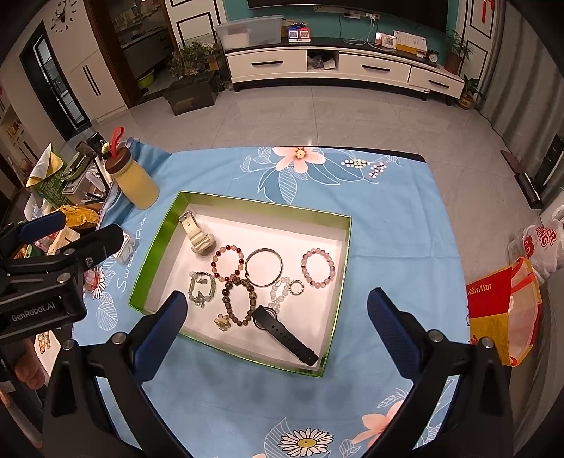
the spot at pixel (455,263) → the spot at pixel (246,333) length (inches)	15
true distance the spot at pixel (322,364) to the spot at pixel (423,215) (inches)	13
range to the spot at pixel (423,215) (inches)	14
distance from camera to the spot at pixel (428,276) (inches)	12
